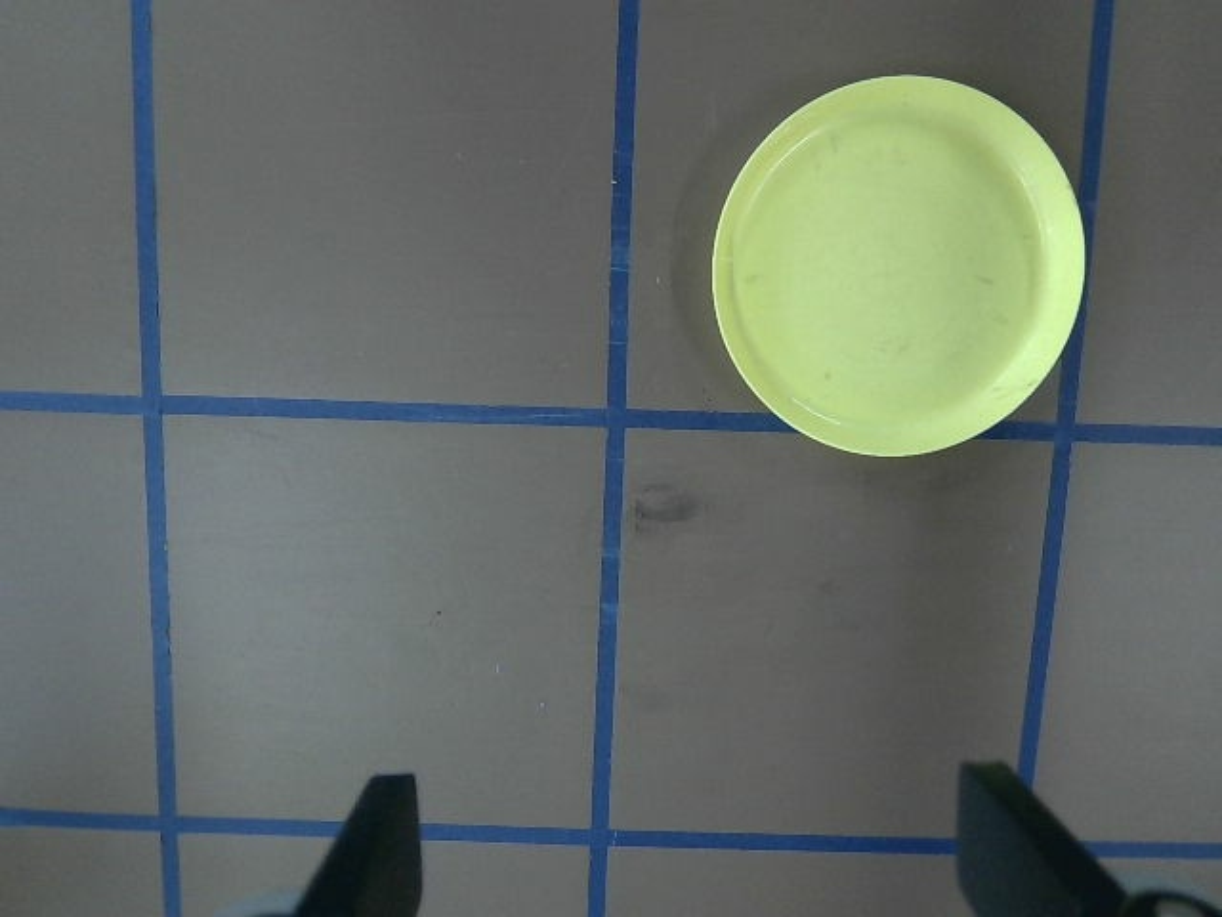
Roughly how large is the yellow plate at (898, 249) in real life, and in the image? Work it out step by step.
Physical span ≈ 18.5 cm
Opposite edges: (898, 77), (898, 453)
Span in the image = 453 − 77 = 376 px
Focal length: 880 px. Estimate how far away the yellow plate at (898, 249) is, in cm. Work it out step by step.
Depth = focal length × physical span / span in the image = 880 × 18.5 / 376 = 43.3 cm
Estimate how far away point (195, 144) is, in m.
0.446
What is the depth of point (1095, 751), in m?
0.496
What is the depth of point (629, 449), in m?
0.470
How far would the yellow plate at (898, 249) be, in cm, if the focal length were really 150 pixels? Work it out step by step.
Depth = focal length × physical span / span in the image = 150 × 18.5 / 376 = 7.4 cm
